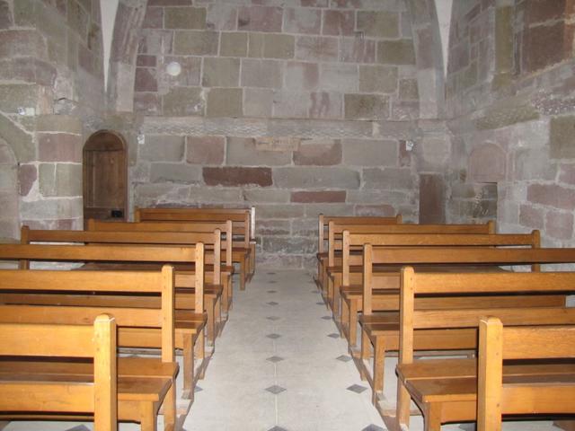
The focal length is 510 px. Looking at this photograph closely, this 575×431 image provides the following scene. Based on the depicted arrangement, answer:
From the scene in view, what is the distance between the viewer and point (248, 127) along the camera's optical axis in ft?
23.3

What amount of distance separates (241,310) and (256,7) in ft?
14.4

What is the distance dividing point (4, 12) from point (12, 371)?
3781 mm

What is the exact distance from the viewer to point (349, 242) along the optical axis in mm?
3818

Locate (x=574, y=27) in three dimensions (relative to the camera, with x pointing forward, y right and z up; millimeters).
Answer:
(4371, 2472, 1621)

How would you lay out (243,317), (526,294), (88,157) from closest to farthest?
(526,294)
(243,317)
(88,157)

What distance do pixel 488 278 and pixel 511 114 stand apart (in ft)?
10.7

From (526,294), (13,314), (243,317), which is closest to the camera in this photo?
(13,314)

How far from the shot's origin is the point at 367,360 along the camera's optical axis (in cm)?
348

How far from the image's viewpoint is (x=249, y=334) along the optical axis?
165 inches

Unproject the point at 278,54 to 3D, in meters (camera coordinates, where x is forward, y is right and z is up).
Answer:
(7.14, -0.12, 2.27)

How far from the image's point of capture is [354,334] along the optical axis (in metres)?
3.71

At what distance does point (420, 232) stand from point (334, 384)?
2.04 m

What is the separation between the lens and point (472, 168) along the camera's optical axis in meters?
6.08

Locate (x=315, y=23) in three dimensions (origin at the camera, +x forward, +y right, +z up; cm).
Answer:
(714, 40, 270)

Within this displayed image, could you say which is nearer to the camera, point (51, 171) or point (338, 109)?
point (51, 171)

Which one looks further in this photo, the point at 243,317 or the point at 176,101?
the point at 176,101

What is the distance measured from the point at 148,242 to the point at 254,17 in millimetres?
4221

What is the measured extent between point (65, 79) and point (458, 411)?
4.91 meters

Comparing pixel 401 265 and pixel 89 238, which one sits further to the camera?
pixel 401 265

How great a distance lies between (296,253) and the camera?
286 inches

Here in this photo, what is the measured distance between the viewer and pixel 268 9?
710 cm

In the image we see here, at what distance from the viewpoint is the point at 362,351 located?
11.2 ft
